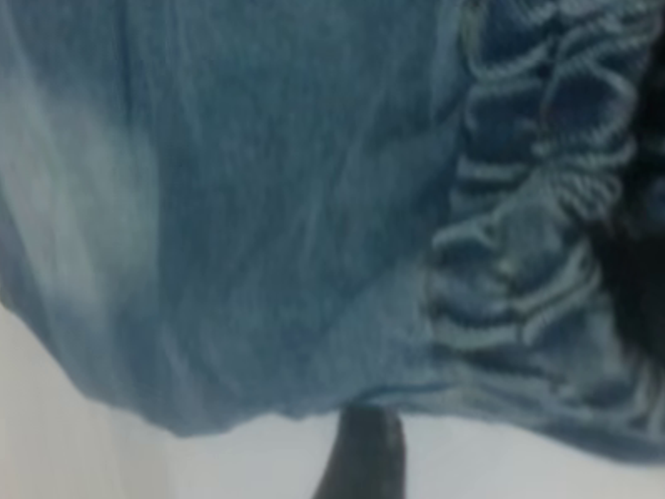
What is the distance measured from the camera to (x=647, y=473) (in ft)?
0.761

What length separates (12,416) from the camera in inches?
29.79

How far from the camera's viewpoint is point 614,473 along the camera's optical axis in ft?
0.790

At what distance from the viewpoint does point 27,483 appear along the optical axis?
30.89 inches

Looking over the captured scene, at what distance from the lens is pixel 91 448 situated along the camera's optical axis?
61.2cm

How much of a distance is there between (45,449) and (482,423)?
49.8 centimetres

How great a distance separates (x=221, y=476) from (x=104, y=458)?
6.51 inches

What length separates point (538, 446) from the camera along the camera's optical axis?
0.260 metres

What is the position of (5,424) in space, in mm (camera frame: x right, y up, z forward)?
(-248, -133, 781)

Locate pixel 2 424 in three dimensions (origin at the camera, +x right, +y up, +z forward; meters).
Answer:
(-0.255, -0.135, 0.792)

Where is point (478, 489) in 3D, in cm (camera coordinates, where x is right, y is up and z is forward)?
(4.1, -6.7, 28.9)

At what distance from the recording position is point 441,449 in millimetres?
299

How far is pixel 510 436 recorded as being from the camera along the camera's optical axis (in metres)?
0.268

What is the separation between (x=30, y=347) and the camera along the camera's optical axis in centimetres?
65.4
